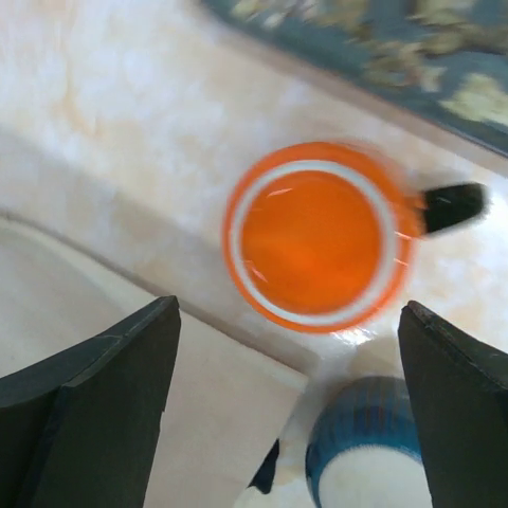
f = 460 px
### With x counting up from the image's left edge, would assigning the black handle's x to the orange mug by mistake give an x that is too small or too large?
too large

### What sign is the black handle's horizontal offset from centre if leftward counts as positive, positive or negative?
negative

